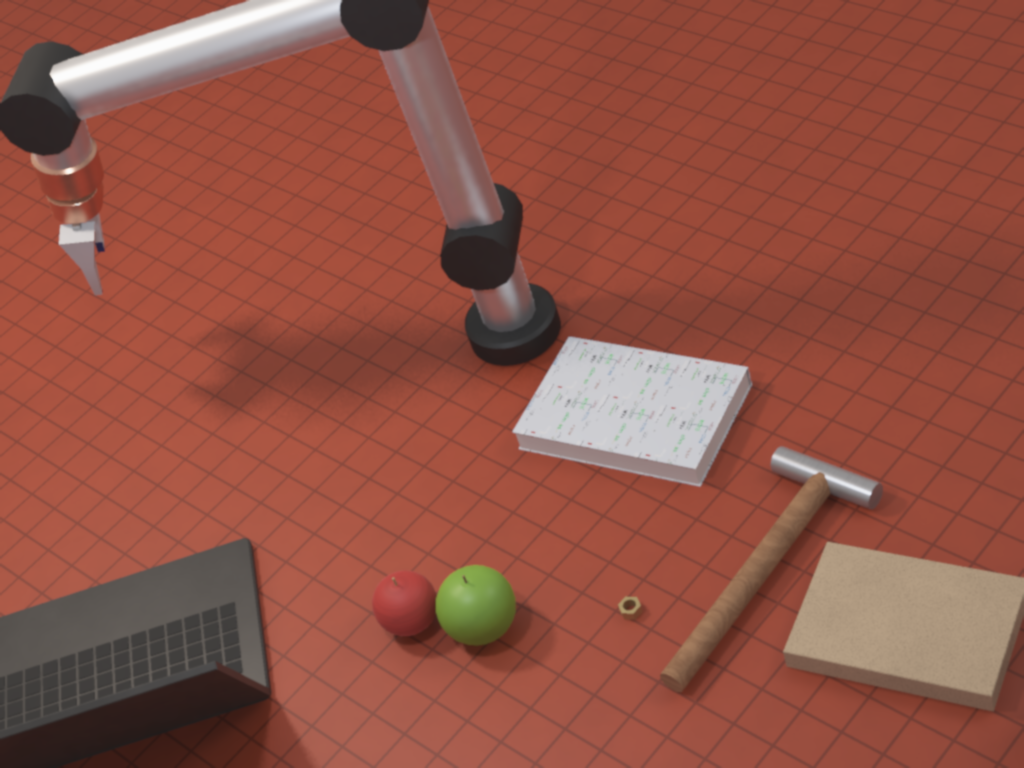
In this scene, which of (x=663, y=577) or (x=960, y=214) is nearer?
(x=663, y=577)

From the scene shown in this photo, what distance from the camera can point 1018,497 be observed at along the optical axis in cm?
175.8

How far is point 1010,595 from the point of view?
165.5cm

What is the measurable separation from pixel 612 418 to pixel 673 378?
78 millimetres

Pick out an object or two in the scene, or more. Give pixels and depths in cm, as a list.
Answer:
- box [908,625]: 166.0 cm
- book [634,410]: 192.1 cm

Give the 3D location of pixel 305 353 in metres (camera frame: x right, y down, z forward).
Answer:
(-0.237, -0.035, 2.151)

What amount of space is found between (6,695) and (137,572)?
181 mm

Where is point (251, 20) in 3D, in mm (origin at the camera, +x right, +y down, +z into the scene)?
(-248, -346, 1783)

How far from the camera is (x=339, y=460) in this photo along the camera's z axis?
2.016 meters

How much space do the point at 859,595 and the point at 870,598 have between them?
0.035ft

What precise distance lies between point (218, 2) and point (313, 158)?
0.457 metres

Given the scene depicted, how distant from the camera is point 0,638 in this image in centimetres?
194.1

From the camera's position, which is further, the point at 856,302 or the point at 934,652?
the point at 856,302

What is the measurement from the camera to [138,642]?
1.888m

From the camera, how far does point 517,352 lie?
2033 mm

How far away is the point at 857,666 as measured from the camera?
1.644 metres

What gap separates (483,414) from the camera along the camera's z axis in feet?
6.595

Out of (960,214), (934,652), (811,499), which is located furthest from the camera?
(960,214)
